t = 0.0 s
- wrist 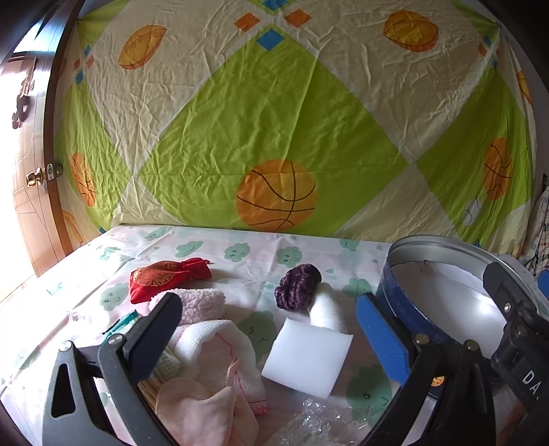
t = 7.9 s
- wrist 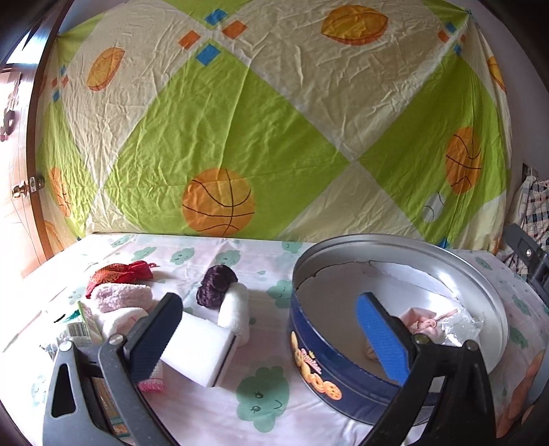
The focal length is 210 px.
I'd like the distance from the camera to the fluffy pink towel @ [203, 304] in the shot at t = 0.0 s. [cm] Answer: 17.0 cm from the camera.
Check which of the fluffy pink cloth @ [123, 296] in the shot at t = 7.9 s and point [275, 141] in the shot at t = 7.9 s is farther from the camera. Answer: Point [275, 141] in the shot at t = 7.9 s is farther.
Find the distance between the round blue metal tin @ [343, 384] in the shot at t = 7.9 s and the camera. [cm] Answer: Depth: 11.0 cm.
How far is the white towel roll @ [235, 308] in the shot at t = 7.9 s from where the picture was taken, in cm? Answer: I'd say 20.8 cm.
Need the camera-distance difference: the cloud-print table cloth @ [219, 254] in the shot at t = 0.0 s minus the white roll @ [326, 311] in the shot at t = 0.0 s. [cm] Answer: The gap is 16.6 cm.
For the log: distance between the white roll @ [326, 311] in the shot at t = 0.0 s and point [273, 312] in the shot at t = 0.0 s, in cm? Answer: Close to 6.7 cm.
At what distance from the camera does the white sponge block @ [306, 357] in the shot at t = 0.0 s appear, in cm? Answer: It's roughly 13.7 cm from the lens.
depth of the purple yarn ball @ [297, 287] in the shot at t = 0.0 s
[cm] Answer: 21.4 cm.
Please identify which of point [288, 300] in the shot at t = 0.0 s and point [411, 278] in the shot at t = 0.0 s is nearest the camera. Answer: Going with point [288, 300] in the shot at t = 0.0 s.
